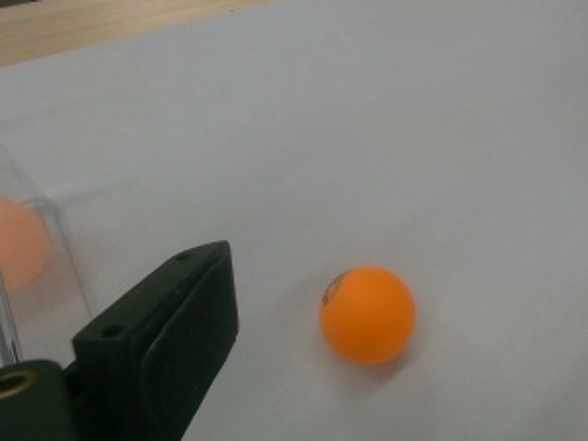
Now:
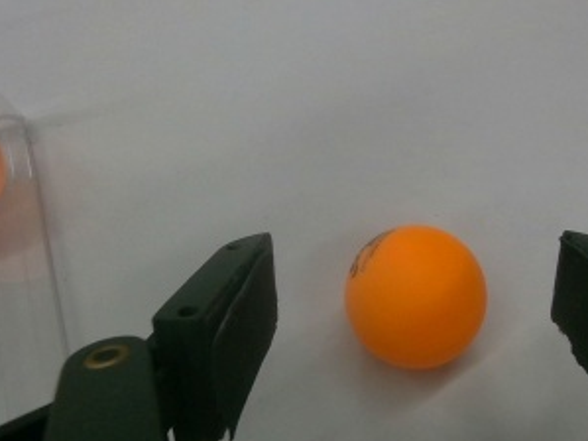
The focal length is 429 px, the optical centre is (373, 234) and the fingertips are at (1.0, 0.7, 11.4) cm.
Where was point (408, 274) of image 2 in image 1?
[363, 300]
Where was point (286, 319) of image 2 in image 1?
[270, 339]
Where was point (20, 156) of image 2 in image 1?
[52, 230]
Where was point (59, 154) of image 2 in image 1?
[81, 227]
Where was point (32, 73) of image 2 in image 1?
[52, 161]
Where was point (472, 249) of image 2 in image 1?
[405, 280]
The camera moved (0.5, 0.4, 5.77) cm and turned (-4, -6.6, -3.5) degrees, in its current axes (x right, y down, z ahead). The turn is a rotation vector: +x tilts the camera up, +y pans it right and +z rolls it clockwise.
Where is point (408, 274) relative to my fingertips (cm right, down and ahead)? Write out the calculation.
In image 1: (363, 300)
Lens distortion: small
Corrected for the turn = (363, 300) rotated by (4, 6.6, 3.5) degrees = (409, 271)
Disparity in y = 271 - 274 = -3 px, too small to triangulate
Estimated depth: about 10.7 cm
Right of the camera = (x - centre x) * depth / focal length = (408 - 373) * 10.7 / 429 = 0.9 cm
Down from the camera = (y - centre y) * depth / focal length = (274 - 234) * 10.7 / 429 = 1.0 cm
Offset = (right, down, depth) - fingertips = (0.9, 1.0, 10.7) - (1.0, 0.7, 11.4) = (-0.1, 0.3, -0.7) cm
Is that point where the fingertips would close? yes
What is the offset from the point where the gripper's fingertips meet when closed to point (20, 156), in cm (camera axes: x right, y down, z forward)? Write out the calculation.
In image 1: (52, 230)
Lens distortion: small
Corrected for the turn = (52, 230) rotated by (4, 6.6, 3.5) degrees = (124, 185)
Disparity in x = 124 - 20 = 104 px
Pixels from centre = 124 - 373 = -249 px
Depth = (focal length * move right - pixels from centre * move ahead) / disparity = (429 * 0.5 - (-249) * 5.77) / 104 = (214.5 - (-1436.73)) / 104 = 1651.23 / 104 = 15.9 cm
Right of the camera: about -13.3 cm
Down from the camera: about -2.9 cm
Offset = (right, down, depth) - fingertips = (-13.3, -2.9, 15.9) - (1.0, 0.7, 11.4) = (-14.3, -3.6, 4.5) cm
Is that point where the fingertips would close? no
